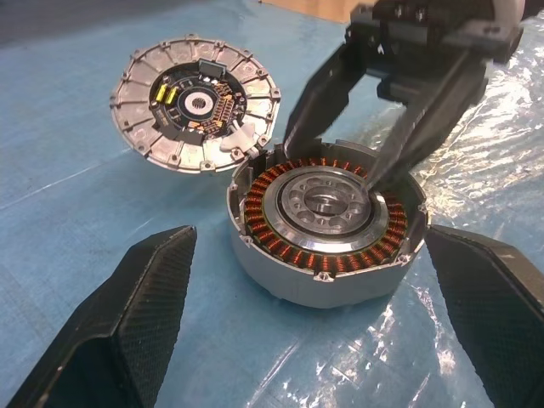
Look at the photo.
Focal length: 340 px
Would you say the spoked silvery metal rotor seen at <195, 102> is wider than 30 millimetres?
Options: Yes | No
Yes
